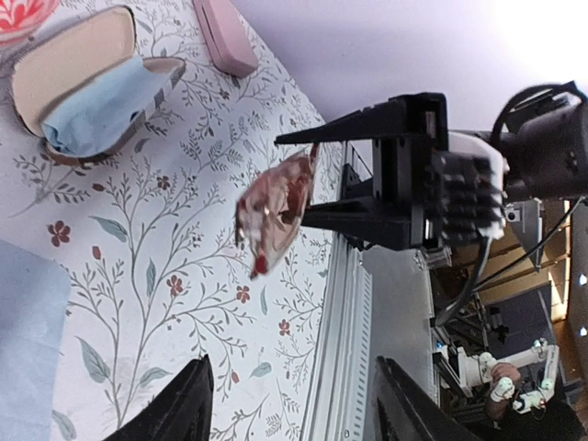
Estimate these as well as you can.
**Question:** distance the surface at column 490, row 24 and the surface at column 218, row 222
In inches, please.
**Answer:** Estimated: 25.7 in.

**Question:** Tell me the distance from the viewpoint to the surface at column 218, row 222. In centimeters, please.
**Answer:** 29.0 cm, roughly.

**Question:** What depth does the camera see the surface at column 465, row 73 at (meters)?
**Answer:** It's about 0.569 m away.

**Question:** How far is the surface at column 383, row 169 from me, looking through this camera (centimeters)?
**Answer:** I'd estimate 20.7 cm.

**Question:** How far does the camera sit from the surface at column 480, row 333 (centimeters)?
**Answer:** That's 274.9 cm.

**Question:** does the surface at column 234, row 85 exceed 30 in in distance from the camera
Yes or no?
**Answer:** no

